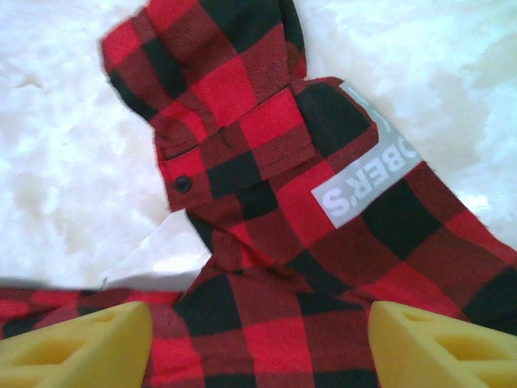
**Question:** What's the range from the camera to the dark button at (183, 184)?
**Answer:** 21.9 cm or so.

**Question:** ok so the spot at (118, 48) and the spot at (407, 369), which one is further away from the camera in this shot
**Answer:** That's the spot at (118, 48).

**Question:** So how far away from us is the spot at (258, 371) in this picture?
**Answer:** The depth is 21.9 cm.

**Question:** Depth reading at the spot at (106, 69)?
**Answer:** Somewhere near 18.2 cm.

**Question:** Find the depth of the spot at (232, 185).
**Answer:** 20.7 cm.

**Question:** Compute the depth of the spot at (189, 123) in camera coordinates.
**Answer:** Looks like 21.0 cm.

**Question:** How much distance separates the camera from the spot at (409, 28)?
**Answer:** 19.6 cm, roughly.

